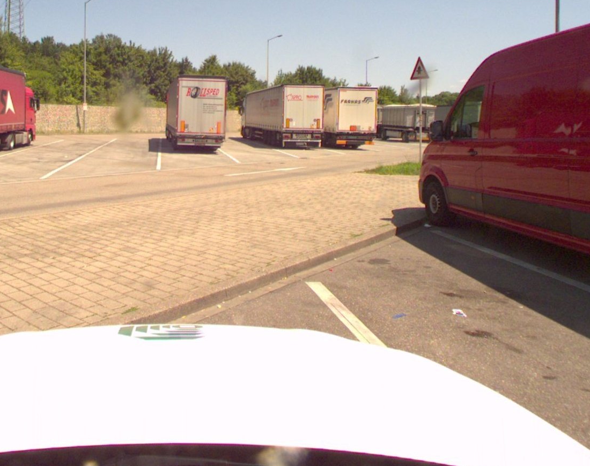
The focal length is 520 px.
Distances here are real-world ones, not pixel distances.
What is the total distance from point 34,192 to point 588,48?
33.5 ft

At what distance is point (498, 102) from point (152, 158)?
17.9 m

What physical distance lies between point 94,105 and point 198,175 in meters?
36.5

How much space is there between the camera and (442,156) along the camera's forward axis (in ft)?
28.4

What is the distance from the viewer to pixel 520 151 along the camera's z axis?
677cm

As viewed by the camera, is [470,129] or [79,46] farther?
[79,46]

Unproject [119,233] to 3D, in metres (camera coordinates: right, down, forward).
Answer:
(-2.28, 0.06, 6.60)

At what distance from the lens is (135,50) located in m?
54.3

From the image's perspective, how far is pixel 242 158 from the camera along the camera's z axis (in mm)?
24673

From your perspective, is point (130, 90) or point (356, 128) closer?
point (356, 128)

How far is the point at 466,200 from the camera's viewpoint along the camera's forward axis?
807 cm

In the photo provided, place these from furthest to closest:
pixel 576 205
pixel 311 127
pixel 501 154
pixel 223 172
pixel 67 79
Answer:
pixel 67 79 → pixel 311 127 → pixel 223 172 → pixel 501 154 → pixel 576 205

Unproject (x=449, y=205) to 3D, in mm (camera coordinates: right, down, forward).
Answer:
(2112, -452, 8538)

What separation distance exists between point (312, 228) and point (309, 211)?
1385mm

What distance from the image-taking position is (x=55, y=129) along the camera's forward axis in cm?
4177

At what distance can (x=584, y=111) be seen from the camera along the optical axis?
5.80 m

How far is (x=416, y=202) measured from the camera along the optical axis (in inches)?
423

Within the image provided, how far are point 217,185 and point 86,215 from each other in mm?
5824

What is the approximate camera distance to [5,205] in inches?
352

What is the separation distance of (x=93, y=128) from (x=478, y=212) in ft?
144

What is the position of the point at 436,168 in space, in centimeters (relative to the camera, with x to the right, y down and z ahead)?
(205, -103, 885)

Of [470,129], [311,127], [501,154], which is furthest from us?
[311,127]
